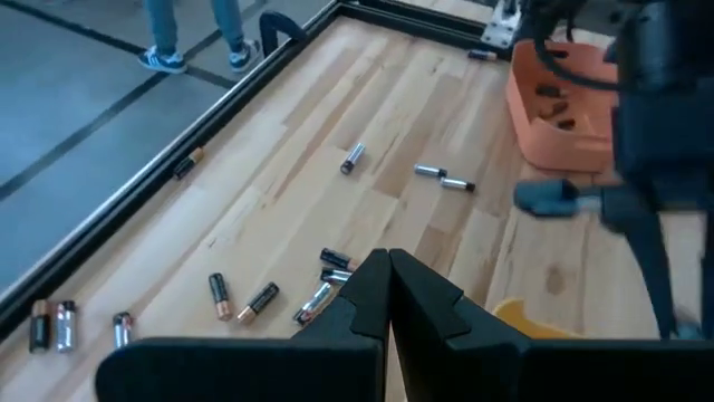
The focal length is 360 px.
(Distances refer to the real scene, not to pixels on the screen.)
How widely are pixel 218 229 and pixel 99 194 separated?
1484mm

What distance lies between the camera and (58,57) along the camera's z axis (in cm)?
212.7

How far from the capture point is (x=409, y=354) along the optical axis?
0.08 metres

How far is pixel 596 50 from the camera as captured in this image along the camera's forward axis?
0.53 metres

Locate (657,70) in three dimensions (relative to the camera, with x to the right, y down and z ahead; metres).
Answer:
(0.178, -0.080, 0.214)

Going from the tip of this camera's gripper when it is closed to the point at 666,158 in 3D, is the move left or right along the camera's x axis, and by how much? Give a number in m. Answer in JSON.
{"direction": "right", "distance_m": 0.165}

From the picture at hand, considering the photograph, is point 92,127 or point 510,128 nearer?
point 510,128

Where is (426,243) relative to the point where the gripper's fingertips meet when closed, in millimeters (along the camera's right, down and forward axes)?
(68, 27, 309)

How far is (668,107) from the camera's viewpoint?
0.681 feet

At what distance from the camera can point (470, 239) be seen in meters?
0.42

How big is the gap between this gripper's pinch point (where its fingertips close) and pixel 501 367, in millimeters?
67

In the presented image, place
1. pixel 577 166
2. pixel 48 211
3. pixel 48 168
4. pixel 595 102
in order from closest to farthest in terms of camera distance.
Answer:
1. pixel 577 166
2. pixel 595 102
3. pixel 48 211
4. pixel 48 168

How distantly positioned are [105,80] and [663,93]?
8.187 feet

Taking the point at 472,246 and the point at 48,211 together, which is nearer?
the point at 472,246

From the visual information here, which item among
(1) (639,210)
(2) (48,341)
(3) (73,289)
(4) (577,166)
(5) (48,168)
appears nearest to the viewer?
(1) (639,210)

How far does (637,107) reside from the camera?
8.54 inches

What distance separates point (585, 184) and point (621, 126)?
0.963ft

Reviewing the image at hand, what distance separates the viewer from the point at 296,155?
0.49 meters

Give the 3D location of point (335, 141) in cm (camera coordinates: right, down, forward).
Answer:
(-3.4, -8.9, 51.1)

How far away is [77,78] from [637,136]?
2603 millimetres

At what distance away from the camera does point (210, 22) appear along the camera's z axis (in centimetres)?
242.0

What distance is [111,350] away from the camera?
337 millimetres

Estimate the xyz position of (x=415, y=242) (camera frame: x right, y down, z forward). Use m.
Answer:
(0.065, 0.045, 0.419)

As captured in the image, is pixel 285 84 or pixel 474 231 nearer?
pixel 474 231

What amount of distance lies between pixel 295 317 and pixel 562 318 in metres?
0.28

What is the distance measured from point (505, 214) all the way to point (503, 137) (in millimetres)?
141

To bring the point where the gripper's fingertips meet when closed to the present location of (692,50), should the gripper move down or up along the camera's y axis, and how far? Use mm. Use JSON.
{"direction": "up", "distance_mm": 107}
